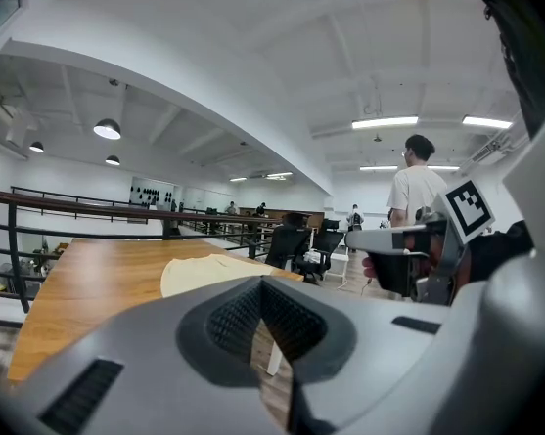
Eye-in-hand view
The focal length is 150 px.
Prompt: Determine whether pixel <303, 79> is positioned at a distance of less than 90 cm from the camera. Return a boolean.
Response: False

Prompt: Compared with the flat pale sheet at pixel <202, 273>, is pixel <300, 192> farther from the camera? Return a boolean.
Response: True

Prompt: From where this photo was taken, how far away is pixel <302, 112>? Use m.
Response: 3.20 m

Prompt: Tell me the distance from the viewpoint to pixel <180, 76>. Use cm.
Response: 93 cm

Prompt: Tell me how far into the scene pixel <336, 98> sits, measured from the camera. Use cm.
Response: 256 cm

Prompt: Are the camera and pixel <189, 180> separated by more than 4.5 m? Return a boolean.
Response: True

